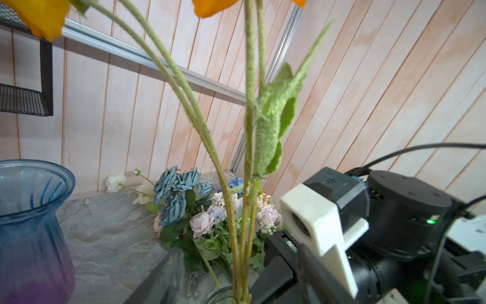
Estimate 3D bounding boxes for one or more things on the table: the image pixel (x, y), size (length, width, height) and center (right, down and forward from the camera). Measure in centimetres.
blue artificial flower: [171, 212]; [5.3, 4.8, 12.3]; [-18.6, 16.1, 41.9] cm

